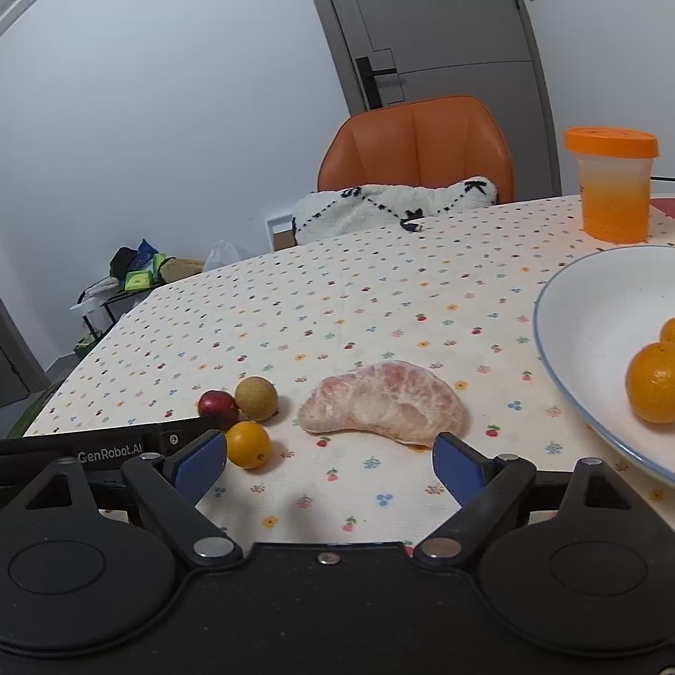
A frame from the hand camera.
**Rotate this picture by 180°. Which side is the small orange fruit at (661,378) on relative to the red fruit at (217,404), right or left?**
Left.

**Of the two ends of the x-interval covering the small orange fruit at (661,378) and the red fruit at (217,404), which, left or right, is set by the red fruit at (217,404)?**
Left.

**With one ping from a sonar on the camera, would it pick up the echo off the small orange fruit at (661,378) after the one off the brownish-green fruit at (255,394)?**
No.

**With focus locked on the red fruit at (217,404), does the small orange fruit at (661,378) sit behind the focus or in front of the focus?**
In front of the focus.

